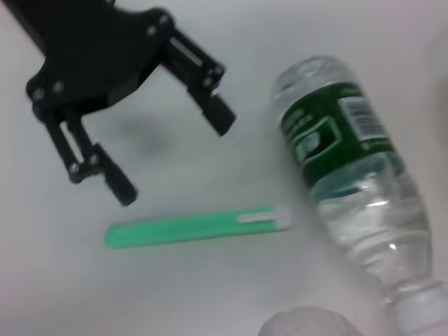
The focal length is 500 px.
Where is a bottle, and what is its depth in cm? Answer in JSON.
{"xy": [352, 187], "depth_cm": 29.4}
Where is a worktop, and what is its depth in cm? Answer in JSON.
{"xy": [5, 286], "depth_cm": 34.1}
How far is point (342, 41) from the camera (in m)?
0.41
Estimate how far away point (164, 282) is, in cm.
33.2
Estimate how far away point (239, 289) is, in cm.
32.6
